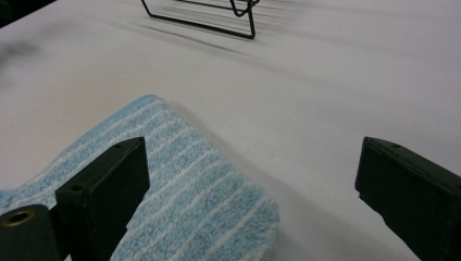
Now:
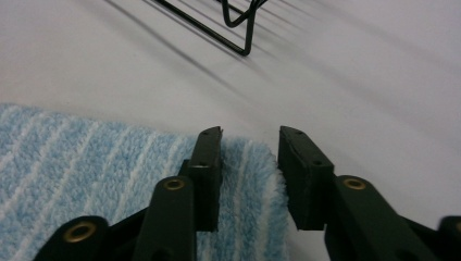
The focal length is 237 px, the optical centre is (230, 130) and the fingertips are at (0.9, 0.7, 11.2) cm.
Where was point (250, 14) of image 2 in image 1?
[248, 8]
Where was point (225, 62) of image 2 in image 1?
[241, 44]
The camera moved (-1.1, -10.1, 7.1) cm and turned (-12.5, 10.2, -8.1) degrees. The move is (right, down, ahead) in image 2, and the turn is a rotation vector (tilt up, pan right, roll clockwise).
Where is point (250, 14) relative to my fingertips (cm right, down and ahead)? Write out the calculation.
Match in image 1: (248, 8)
Lens distortion: small
Without the rotation = (248, 8) rotated by (12.5, -10.2, 8.1) degrees = (229, -65)
Parallax in y = -65 - 14 = -79 px
Pixels from centre = -65 - 130 = -195 px
Depth = (focal length * move down - pixels from centre * move ahead) / parallax = (237 * (-10.1) - (-195) * 7.1) / (-79) = (-2393.7 - (-1384.5)) / (-79) = -1009.2 / (-79) = 12.8 cm
Right of the camera = (x - centre x) * depth / focal length = (250 - 230) * 12.8 / 237 = 1.1 cm
Down from the camera = (y - centre y) * depth / focal length = (14 - 130) * 12.8 / 237 = -6.3 cm
Offset = (right, down, depth) - fingertips = (1.1, -6.3, 12.8) - (0.9, 0.7, 11.2) = (0.2, -7.0, 1.6) cm
Between the fingers? no
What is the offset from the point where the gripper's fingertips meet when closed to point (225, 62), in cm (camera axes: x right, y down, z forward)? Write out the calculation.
Match in image 1: (241, 44)
Lens distortion: small
Without the rotation = (241, 44) rotated by (12.5, -10.2, 8.1) degrees = (215, -21)
Parallax in y = -21 - 62 = -83 px
Pixels from centre = -21 - 130 = -151 px
Depth = (focal length * move down - pixels from centre * move ahead) / parallax = (237 * (-10.1) - (-151) * 7.1) / (-83) = (-2393.7 - (-1072.1)) / (-83) = -1321.6 / (-83) = 15.9 cm
Right of the camera = (x - centre x) * depth / focal length = (225 - 230) * 15.9 / 237 = -0.3 cm
Down from the camera = (y - centre y) * depth / focal length = (62 - 130) * 15.9 / 237 = -4.6 cm
Offset = (right, down, depth) - fingertips = (-0.3, -4.6, 15.9) - (0.9, 0.7, 11.2) = (-1.2, -5.3, 4.7) cm
Between the fingers? no
